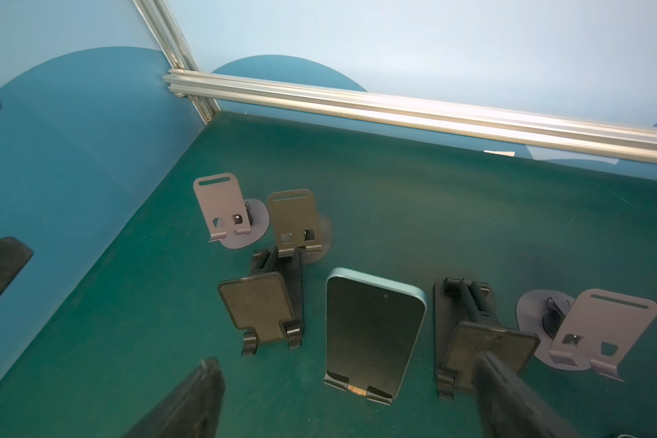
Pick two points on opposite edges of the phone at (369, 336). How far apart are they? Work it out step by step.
Real size ≈ 6.9 cm
Edge pixels: (326, 326), (413, 348)
Size in pixels = √((413 − 326)² + (348 − 326)²) = 90 px
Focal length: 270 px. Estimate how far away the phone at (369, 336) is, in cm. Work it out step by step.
Distance from the camera = focal length × real size ÷ size in pixels = 270 × 6.9 ÷ 90 = 20.7 cm
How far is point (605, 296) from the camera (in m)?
0.235
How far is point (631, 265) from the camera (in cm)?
34.5
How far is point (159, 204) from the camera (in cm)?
46.8
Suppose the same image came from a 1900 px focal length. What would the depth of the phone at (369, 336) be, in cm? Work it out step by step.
Distance from the camera = focal length × real size ÷ size in pixels = 1900 × 6.9 ÷ 90 = 145.7 cm
